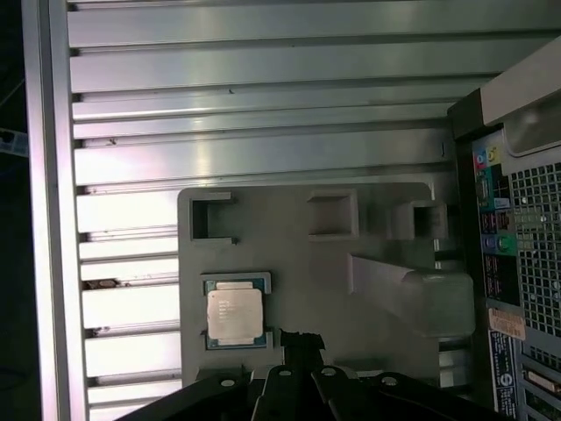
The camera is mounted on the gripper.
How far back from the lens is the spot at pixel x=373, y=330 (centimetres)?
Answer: That's 29.3 centimetres.
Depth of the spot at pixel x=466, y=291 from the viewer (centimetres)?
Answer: Roughly 15.6 centimetres.
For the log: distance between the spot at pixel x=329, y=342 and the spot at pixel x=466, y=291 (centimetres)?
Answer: Around 15.8 centimetres.
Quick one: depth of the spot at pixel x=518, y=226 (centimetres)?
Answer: Maybe 24.8 centimetres.
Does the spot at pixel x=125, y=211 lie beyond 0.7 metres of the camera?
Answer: no
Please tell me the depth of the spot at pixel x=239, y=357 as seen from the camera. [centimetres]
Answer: Estimated at 28.5 centimetres.
